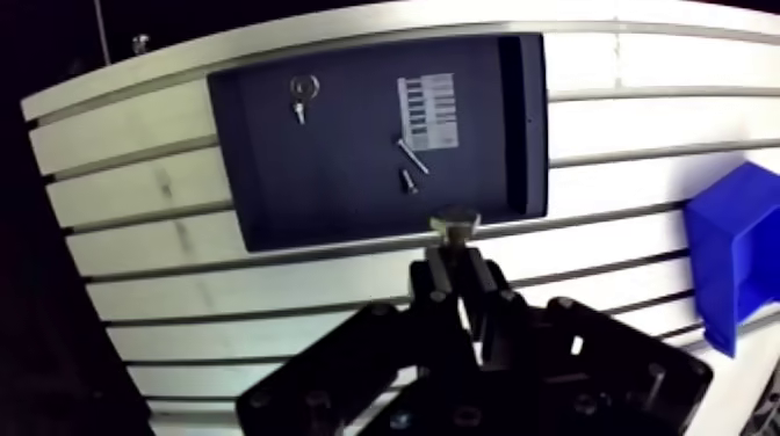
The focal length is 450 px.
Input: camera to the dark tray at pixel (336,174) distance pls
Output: Looks like 30.2 centimetres.
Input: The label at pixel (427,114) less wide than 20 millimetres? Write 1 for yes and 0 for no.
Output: 0
